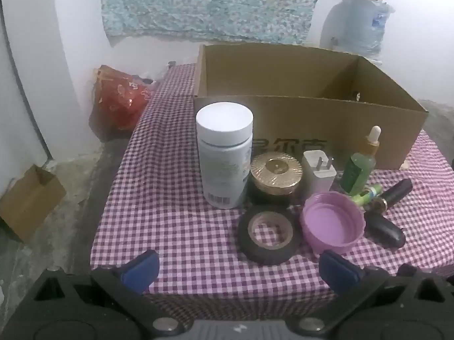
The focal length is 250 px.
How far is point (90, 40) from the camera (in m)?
0.92
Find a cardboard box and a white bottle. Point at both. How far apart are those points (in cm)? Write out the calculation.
Cardboard box: at (324, 114), depth ≈ 26.1 cm
White bottle: at (224, 124), depth ≈ 21.1 cm
Gap across the image ≈ 11.4 cm
Depth gap = 26.1 − 21.1 = 5.0 cm
Straight-line distance = √(gap across the image² + depth gap²) = √(11.4² + 5.0²) = 12.4 cm
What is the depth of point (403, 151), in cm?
31.8
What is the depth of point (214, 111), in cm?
22.3
